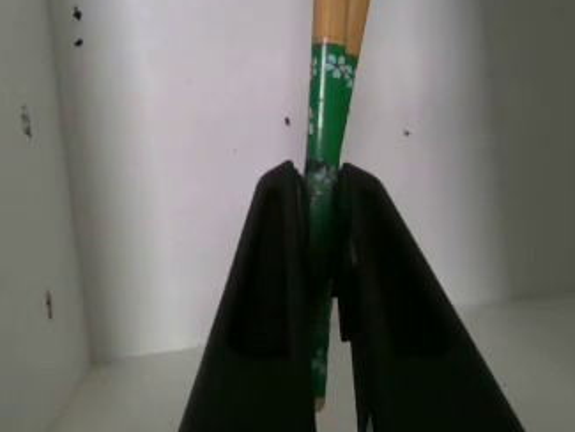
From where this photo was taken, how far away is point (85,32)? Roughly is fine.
25cm
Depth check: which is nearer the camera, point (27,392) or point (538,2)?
point (27,392)
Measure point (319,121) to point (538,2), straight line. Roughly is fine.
21cm
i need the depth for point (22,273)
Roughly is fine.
17cm
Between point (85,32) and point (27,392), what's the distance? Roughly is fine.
16cm
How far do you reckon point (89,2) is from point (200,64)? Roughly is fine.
6cm
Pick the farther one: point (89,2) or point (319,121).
point (89,2)
